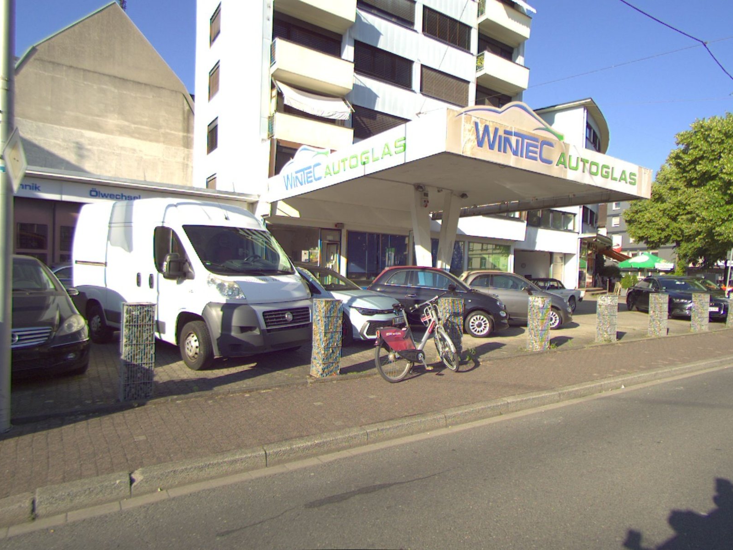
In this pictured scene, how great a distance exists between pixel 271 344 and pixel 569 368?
4.53 metres

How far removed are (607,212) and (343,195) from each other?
71872 mm

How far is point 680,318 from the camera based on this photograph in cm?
1491

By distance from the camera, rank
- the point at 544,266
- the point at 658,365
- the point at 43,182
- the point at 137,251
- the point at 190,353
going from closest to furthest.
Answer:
the point at 190,353, the point at 137,251, the point at 658,365, the point at 43,182, the point at 544,266

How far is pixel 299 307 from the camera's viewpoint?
674 cm

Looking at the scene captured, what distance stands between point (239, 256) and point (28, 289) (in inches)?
130

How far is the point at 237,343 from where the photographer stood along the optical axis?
19.6 ft

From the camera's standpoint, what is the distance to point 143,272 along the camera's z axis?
22.5 ft

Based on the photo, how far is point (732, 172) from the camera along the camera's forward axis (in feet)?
75.9

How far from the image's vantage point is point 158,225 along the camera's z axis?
22.6ft

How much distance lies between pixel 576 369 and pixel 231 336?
513 centimetres

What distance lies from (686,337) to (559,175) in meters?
4.70

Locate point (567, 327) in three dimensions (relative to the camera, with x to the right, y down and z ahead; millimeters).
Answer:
(5230, 1323, 11845)

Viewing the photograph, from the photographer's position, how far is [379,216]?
64.3ft

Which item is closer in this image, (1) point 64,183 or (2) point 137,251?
(2) point 137,251

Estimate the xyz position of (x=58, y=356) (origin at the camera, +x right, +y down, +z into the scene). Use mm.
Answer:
(-3779, 957, 5446)

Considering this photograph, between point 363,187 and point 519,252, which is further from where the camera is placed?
point 519,252

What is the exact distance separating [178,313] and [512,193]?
40.5 ft

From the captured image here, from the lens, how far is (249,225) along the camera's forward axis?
25.0ft

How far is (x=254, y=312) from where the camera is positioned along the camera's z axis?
20.1 ft

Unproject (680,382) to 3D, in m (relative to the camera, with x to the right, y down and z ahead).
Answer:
(4.61, 1.52, 6.71)

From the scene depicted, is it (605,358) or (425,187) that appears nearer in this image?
(605,358)

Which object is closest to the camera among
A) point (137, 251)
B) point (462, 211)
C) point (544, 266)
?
point (137, 251)
